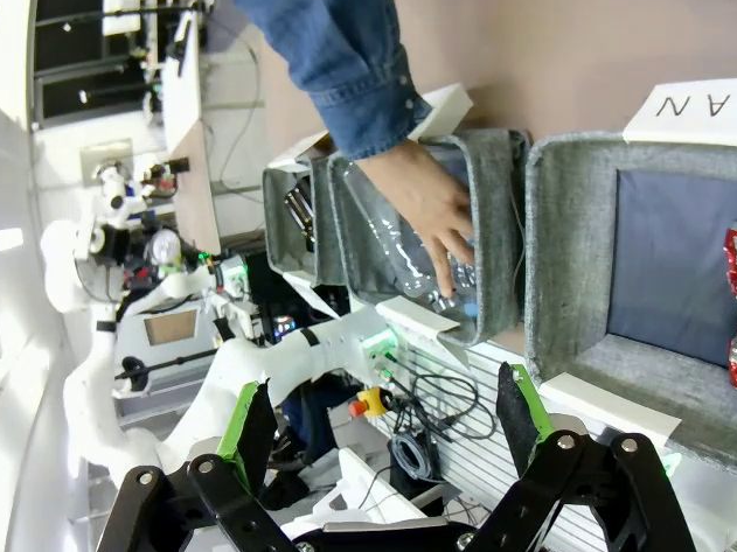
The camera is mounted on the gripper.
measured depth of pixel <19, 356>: 279.2cm
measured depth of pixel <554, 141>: 29.4cm
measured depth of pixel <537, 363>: 36.3cm
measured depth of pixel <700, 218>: 27.7cm
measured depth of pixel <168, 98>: 226.5cm
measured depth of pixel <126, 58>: 453.9cm
